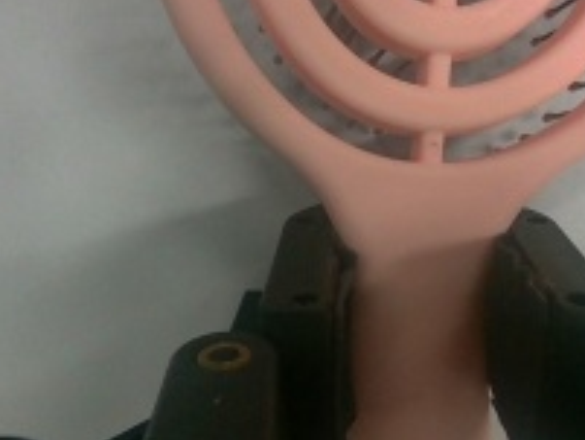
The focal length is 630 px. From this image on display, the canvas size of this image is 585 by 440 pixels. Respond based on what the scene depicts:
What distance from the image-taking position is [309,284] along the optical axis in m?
0.071

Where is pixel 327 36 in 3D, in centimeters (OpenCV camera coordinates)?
(0.4, -2.1, 7.3)

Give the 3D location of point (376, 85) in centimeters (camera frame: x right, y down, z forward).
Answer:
(1.0, -1.5, 7.3)

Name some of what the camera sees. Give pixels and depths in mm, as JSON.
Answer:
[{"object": "pink hairbrush", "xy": [438, 62], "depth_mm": 74}]

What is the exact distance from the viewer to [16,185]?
109mm

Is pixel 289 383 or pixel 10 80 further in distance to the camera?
pixel 10 80

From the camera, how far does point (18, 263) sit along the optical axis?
0.110m

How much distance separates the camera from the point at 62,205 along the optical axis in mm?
109

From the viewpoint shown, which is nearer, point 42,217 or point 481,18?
point 481,18

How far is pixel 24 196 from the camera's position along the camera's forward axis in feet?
0.358

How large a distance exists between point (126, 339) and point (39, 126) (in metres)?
0.038

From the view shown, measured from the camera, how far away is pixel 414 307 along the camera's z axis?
0.265ft

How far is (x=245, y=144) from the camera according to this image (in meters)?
0.107

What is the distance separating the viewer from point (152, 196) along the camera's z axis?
108 millimetres

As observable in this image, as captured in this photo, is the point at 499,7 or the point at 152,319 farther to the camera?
the point at 152,319

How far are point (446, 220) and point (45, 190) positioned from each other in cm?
6.8

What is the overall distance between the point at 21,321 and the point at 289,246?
0.181 ft

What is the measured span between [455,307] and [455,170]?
18 millimetres
